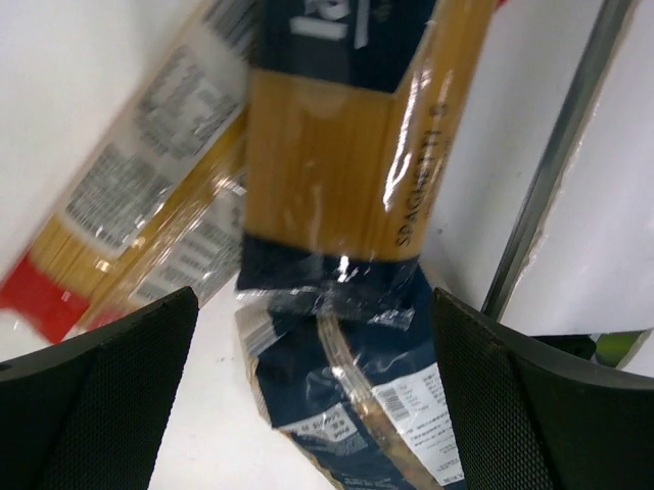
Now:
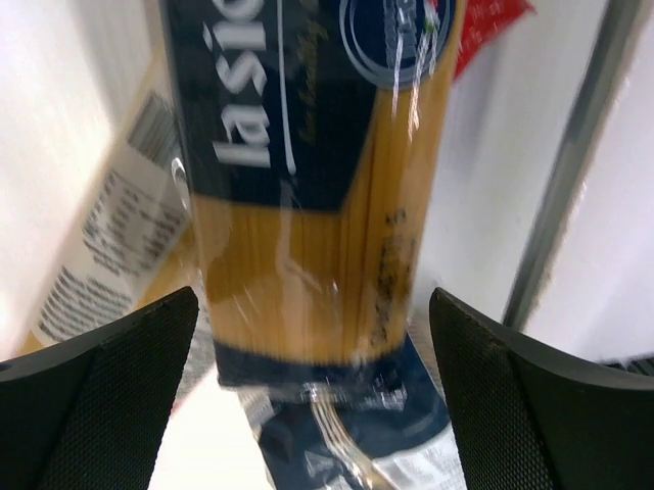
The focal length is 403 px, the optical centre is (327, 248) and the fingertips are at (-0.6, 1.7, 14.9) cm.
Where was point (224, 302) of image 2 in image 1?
[264, 187]
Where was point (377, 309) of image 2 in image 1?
[407, 207]
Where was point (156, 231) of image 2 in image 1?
[209, 114]
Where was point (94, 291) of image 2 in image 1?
[133, 173]
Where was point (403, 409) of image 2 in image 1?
[408, 329]
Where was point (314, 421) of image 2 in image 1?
[319, 341]
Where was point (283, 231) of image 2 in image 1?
[337, 109]
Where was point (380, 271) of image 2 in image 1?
[417, 165]
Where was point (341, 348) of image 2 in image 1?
[367, 244]
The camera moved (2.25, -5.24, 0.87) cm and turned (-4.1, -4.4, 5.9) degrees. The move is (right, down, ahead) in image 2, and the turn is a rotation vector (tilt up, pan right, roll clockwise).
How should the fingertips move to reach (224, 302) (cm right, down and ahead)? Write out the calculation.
Match in image 1: (264, 187)
Lens distortion: small
Without the rotation = (264, 187) rotated by (4.1, 4.4, -5.9) degrees = (287, 163)
Parallax in y = 163 − 302 = -139 px
Pixels from centre = 163 − 248 = -85 px
Depth = (focal length × move down − pixels from centre × move ahead) / parallax = (403 × (-5.24) − (-85) × 0.87) / (-139) = (-2111.72 − (-73.95)) / (-139) = -2037.77 / (-139) = 14.7 cm
Right of the camera = (x − centre x) × depth / focal length = (224 − 327) × 14.7 / 403 = -3.8 cm
Down from the camera = (y − centre y) × depth / focal length = (302 − 248) × 14.7 / 403 = 2.0 cm
From the fingertips = (right, down, depth) − fingertips = (-3.8, 2.0, 14.7) − (-0.6, 1.7, 14.9) = (-3.2, 0.3, -0.2) cm
Is that point where the fingertips would close? maybe
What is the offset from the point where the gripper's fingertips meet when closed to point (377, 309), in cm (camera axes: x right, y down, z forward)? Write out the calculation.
Match in image 1: (407, 207)
Lens distortion: small
Without the rotation = (407, 207) rotated by (4.1, 4.4, -5.9) degrees = (434, 167)
Parallax in y = 167 − 309 = -142 px
Pixels from centre = 167 − 248 = -81 px
Depth = (focal length × move down − pixels from centre × move ahead) / parallax = (403 × (-5.24) − (-81) × 0.87) / (-142) = (-2111.72 − (-70.47)) / (-142) = -2041.25 / (-142) = 14.4 cm
Right of the camera = (x − centre x) × depth / focal length = (377 − 327) × 14.4 / 403 = 1.8 cm
Down from the camera = (y − centre y) × depth / focal length = (309 − 248) × 14.4 / 403 = 2.2 cm
From the fingertips = (right, down, depth) − fingertips = (1.8, 2.2, 14.4) − (-0.6, 1.7, 14.9) = (2.4, 0.5, -0.5) cm
Is that point where the fingertips would close? maybe
